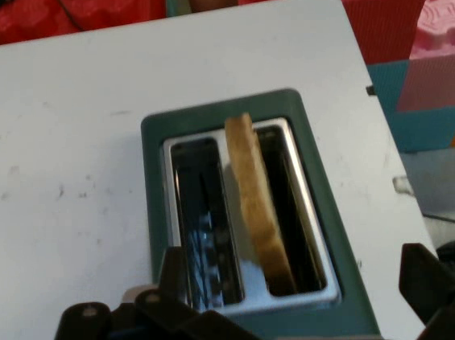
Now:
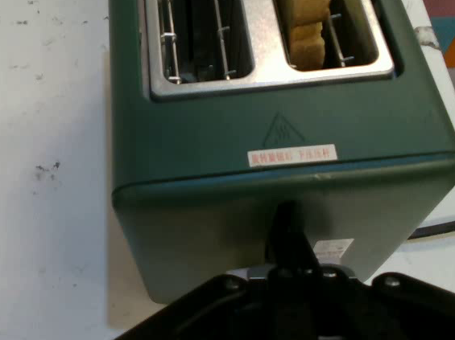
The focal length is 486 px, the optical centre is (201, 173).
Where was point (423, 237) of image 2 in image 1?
out of view
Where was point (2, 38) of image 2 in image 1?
[68, 210]
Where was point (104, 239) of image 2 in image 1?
out of view
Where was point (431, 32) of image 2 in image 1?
[406, 181]
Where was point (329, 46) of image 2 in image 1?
[302, 258]
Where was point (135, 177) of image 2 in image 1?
out of view
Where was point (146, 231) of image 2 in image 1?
out of view
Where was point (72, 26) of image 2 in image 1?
[121, 195]
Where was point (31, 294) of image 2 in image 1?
out of view
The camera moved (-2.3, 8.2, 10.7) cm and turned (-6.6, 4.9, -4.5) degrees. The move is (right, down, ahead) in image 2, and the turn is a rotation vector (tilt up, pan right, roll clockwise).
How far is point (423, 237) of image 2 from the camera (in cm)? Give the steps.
Match in image 1: out of view, so can't triangulate
Depth ~ 32.4 cm
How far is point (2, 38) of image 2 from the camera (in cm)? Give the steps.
Match in image 1: (68, 210)
Lens distortion: small
Corrected for the turn = (68, 210) rotated by (6.6, -4.9, 4.5) degrees = (22, 142)
Parallax in y = 142 - 38 = 104 px
Pixels from centre = 142 - 173 = -31 px
Depth = (focal length * move down - pixels from centre * move ahead) / parallax = (486 * 8.2 - (-31) * 10.7) / 104 = (3985.2 - (-331.7)) / 104 = 4316.9 / 104 = 41.5 cm
